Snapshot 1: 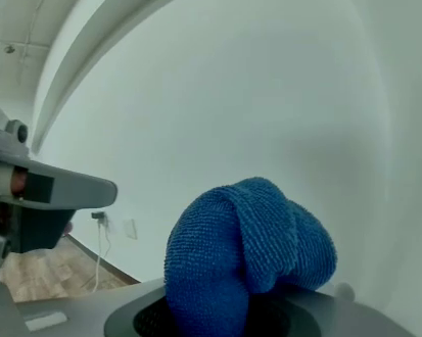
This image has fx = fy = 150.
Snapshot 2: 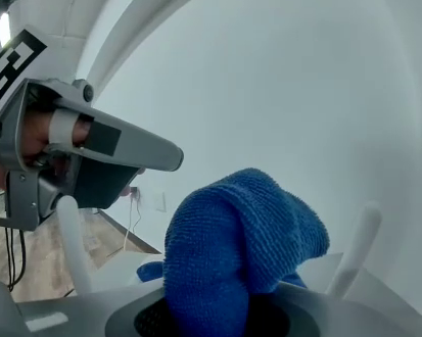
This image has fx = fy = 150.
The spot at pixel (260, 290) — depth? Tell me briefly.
Close to 55 mm.
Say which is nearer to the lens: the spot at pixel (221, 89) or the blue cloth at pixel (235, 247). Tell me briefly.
The blue cloth at pixel (235, 247) is nearer.
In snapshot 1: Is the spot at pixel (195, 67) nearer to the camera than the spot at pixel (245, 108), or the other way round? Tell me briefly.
The spot at pixel (245, 108).
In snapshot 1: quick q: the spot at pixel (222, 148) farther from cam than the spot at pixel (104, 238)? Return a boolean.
False
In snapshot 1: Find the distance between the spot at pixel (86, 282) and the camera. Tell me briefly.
Looks like 706 mm.
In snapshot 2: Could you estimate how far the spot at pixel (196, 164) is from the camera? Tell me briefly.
Estimated at 512 mm.
